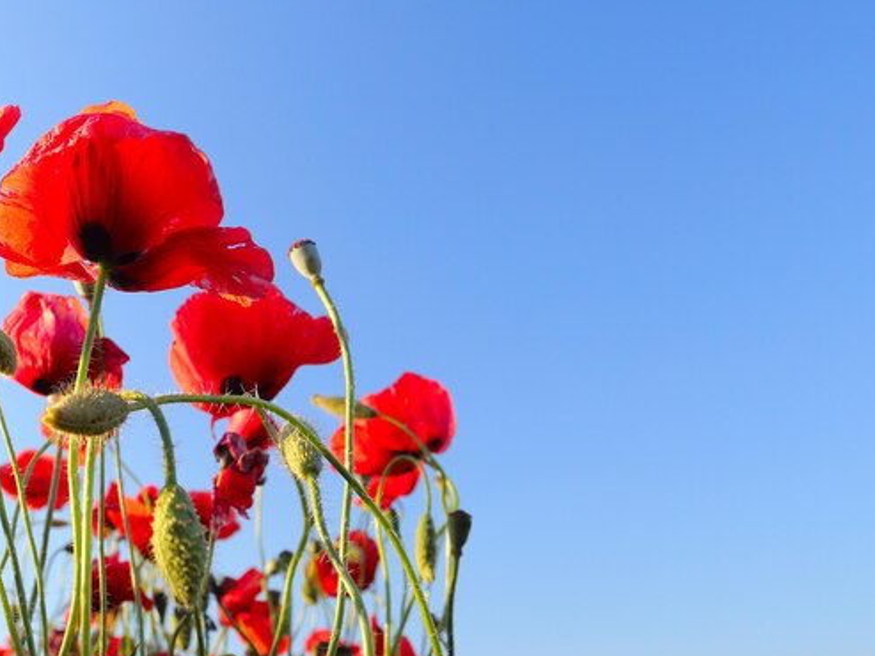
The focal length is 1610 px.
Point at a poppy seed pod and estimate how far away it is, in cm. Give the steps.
Pixel: (180, 545)
Opposite edges: (169, 484), (190, 607)
Size in the image = √((190 − 169)² + (607 − 484)²) = 125 px
Physical size ≈ 2.4 cm
Depth = focal length × physical size / size in the image = 1610 × 2.4 / 125 = 30.9 cm
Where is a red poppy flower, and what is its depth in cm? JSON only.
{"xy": [119, 210], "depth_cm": 37.1}
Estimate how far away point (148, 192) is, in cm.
36.9
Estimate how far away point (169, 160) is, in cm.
36.6
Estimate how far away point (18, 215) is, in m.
0.377
